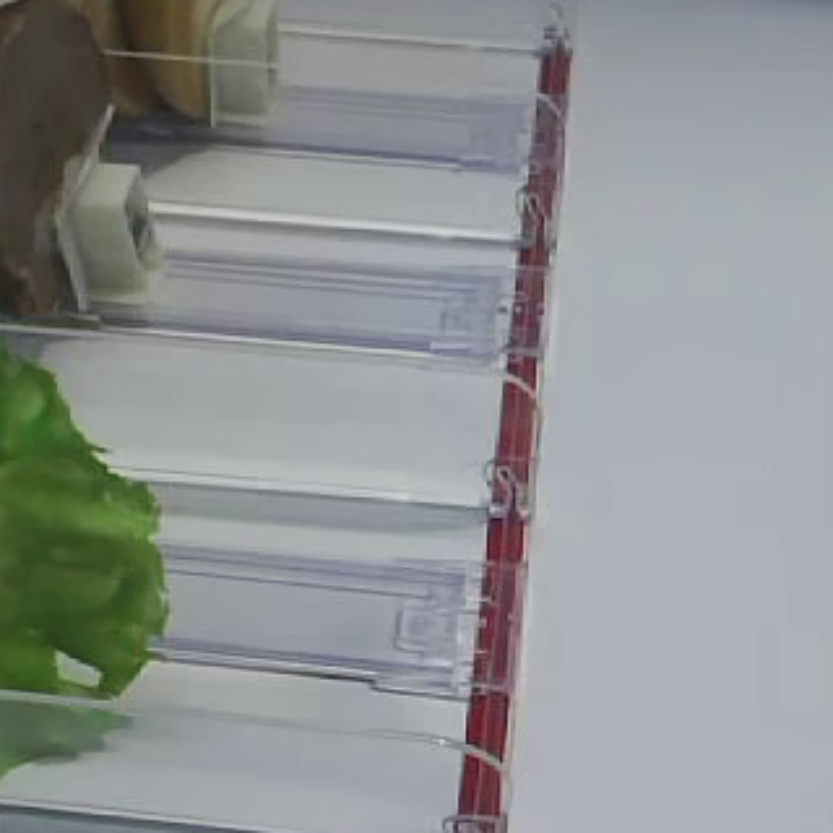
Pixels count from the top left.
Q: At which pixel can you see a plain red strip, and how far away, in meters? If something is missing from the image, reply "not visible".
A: (x=490, y=745), 0.334 metres
